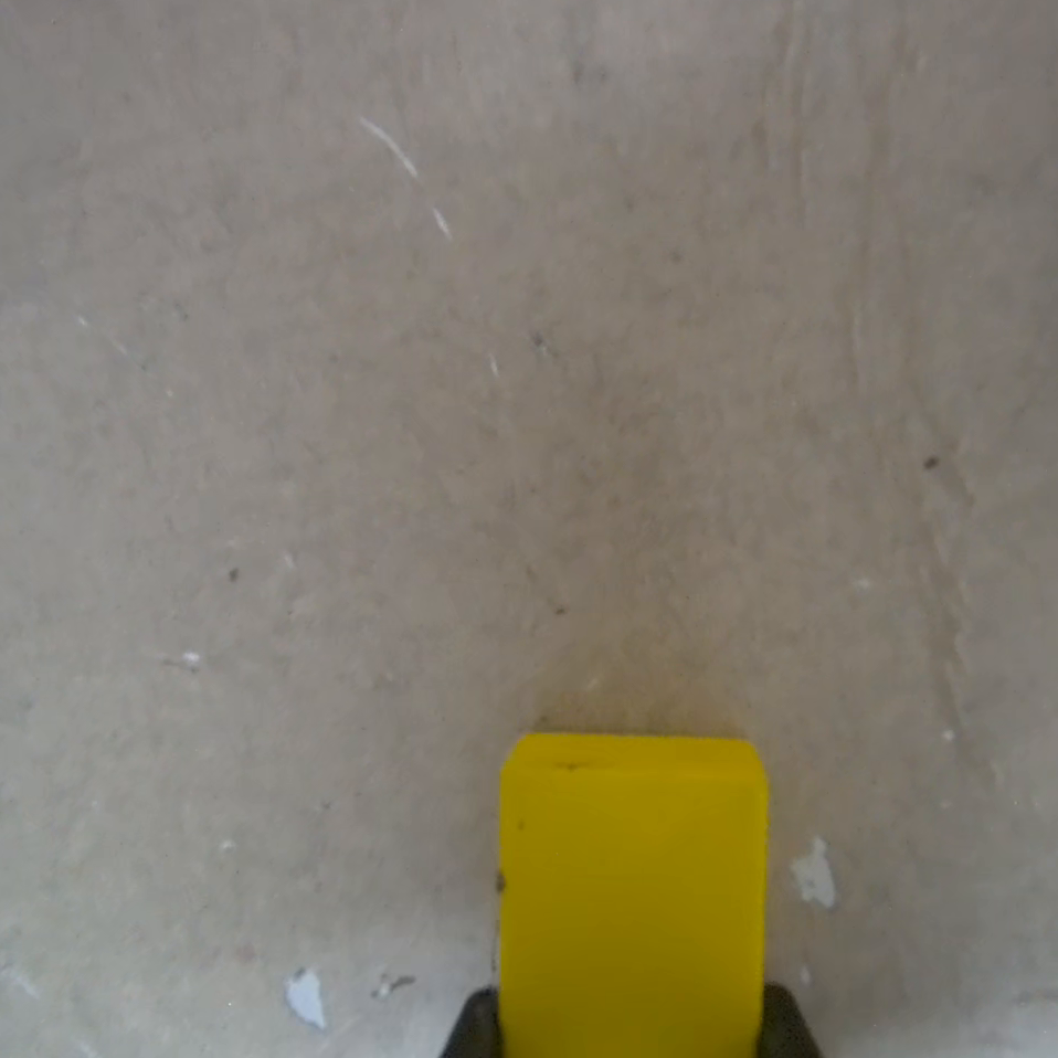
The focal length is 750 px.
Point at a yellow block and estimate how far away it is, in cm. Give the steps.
Location: (634, 824)
Endpoints: (500, 1004), (761, 1005)
Apparent span = √((761 − 500)² + (1005 − 1004)²) = 261 px
Actual span ≈ 2.9 cm
Depth = focal length × actual span ÷ apparent span = 750 × 2.9 ÷ 261 = 8.3 cm
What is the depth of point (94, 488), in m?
0.10
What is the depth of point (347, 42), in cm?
9.5
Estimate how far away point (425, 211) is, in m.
0.10
